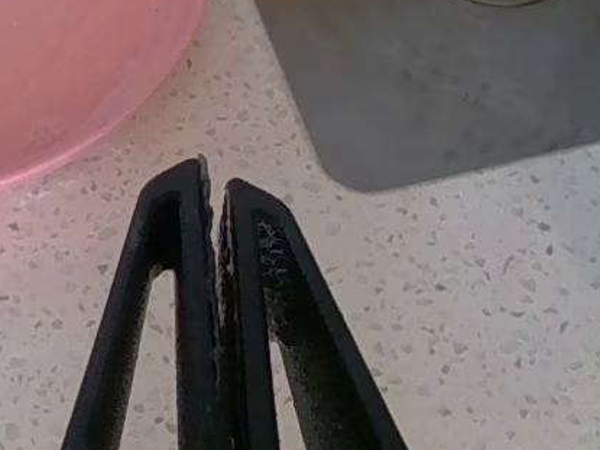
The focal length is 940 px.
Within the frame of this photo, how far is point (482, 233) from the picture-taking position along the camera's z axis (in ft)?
1.03

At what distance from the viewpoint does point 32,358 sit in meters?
0.28

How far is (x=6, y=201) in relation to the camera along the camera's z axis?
11.88 inches

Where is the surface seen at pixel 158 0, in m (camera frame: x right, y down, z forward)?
(-0.052, -0.081, 0.338)

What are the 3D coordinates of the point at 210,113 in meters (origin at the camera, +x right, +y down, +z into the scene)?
(-0.032, -0.039, 0.328)

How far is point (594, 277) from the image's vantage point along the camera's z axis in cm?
31.2

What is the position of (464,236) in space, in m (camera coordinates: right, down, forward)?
(0.050, 0.004, 0.314)

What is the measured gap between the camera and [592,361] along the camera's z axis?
0.979ft

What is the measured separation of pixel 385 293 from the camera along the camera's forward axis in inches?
11.84

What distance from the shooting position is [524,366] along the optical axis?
0.967 ft

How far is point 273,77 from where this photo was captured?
1.114 ft

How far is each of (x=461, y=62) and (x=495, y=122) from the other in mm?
47

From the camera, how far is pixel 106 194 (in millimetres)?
307
